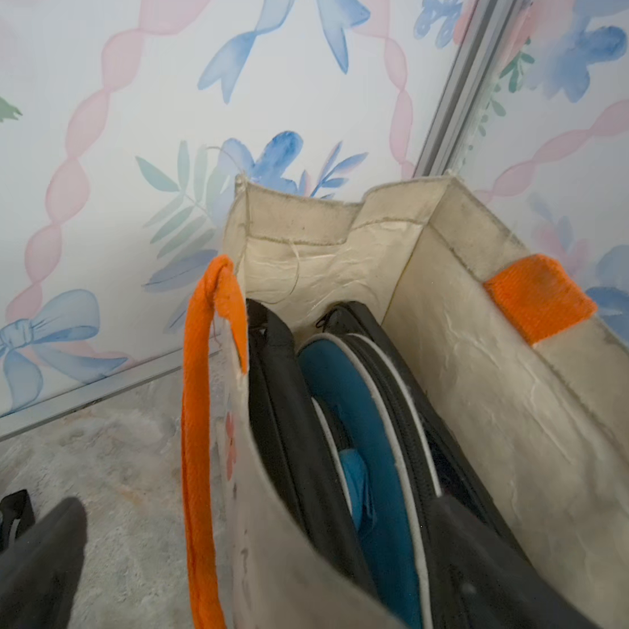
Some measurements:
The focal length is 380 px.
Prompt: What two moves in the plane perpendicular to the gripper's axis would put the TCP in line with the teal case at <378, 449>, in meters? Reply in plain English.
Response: Go 0.061 m right and 0.067 m down.

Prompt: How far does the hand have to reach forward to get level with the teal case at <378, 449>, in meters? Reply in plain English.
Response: About 0.079 m, forward only.

